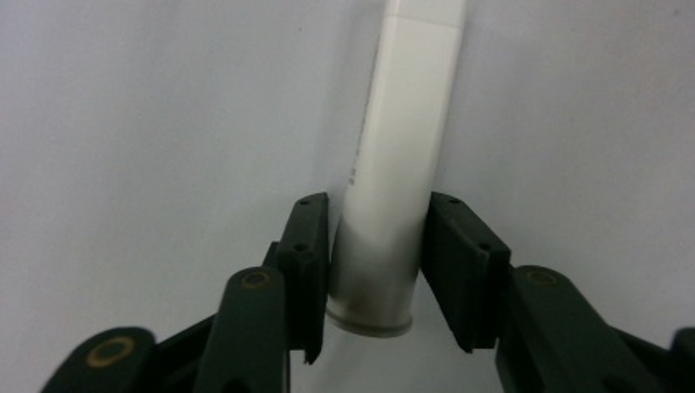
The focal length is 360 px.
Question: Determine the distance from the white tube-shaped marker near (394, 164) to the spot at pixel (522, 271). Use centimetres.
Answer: 3.3 centimetres

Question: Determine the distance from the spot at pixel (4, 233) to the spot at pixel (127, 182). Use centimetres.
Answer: 5.1 centimetres

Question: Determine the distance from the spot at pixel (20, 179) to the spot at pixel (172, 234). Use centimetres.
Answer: 5.6 centimetres

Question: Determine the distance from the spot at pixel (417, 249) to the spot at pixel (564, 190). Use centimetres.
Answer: 5.5 centimetres

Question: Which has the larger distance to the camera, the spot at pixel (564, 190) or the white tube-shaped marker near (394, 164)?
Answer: the spot at pixel (564, 190)

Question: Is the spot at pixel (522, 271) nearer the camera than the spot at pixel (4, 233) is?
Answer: yep

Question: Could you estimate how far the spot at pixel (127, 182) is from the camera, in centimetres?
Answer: 11.7 centimetres

